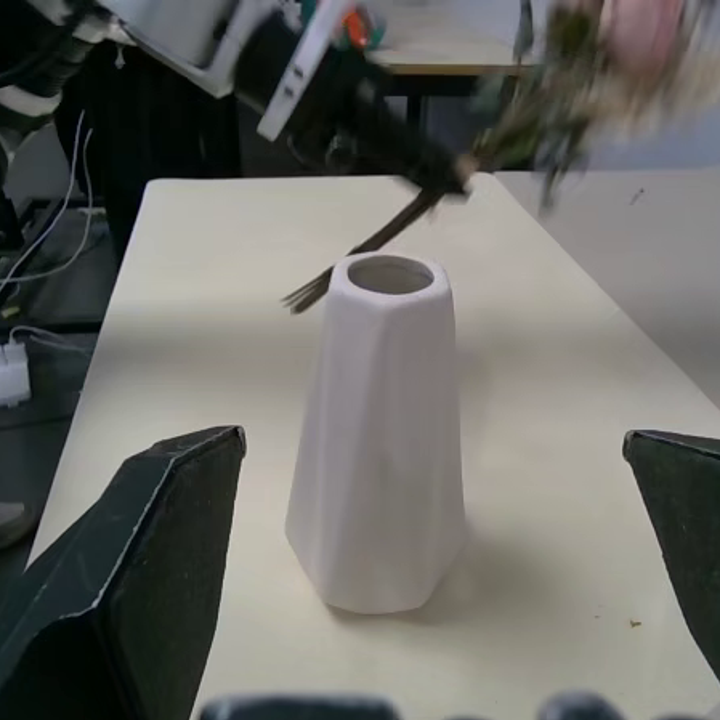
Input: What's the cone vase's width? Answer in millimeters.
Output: 60 mm
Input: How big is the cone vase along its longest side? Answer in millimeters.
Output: 145 mm
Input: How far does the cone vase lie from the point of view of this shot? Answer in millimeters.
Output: 219 mm
